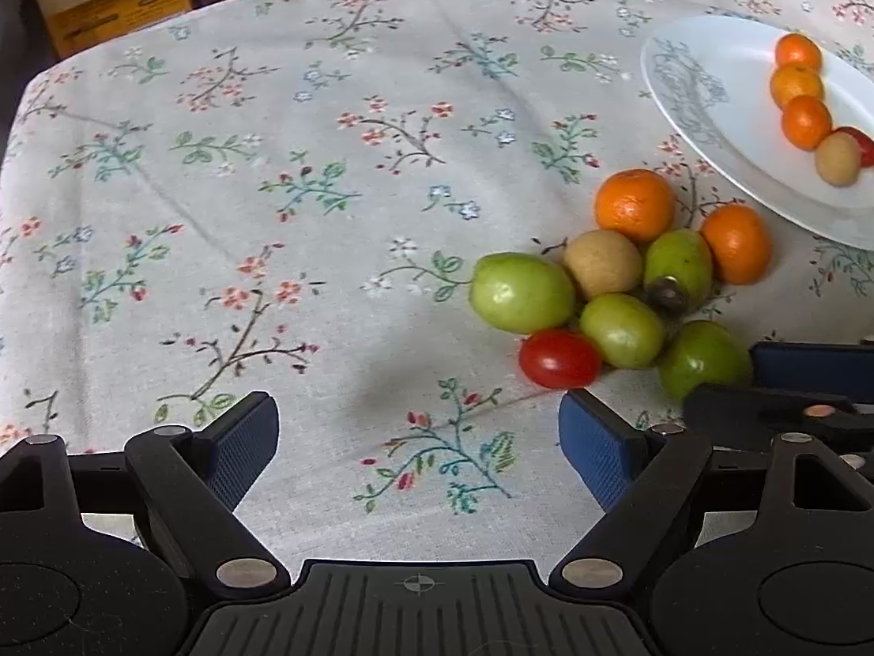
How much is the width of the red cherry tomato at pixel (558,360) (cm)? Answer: ~1.9 cm.
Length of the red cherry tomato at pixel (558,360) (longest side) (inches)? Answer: ~1.1 in.
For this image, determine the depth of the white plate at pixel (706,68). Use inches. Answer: ~12.2 in.
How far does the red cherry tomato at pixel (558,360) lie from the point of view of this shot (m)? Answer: ~0.183 m.
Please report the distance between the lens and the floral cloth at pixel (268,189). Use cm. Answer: ~24.7 cm.
